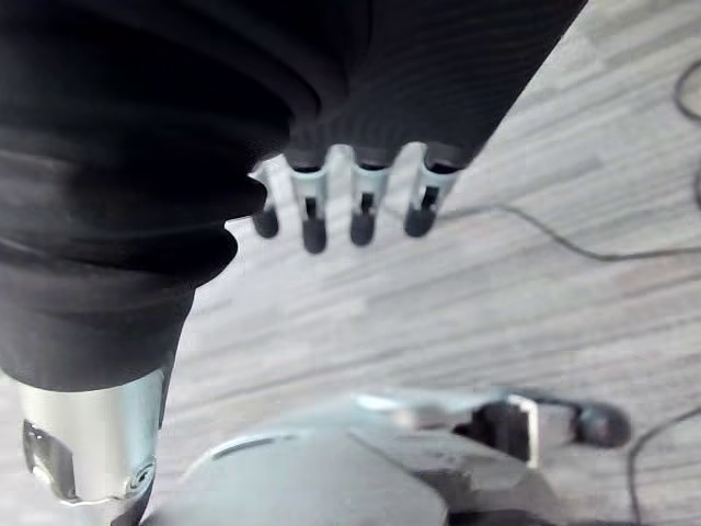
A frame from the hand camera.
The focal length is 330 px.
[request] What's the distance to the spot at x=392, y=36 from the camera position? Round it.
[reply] It's roughly 7 centimetres from the lens.
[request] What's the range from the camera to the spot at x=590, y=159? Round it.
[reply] Approximately 54 centimetres.
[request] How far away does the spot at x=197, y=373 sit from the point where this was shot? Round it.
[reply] 79 centimetres.
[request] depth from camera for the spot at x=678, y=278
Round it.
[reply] It's roughly 45 centimetres from the lens.
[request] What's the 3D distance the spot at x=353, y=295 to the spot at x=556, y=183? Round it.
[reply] That's roughly 40 centimetres.
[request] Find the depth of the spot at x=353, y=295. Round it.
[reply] Roughly 66 centimetres.
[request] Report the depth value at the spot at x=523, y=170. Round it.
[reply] Roughly 58 centimetres from the viewpoint.
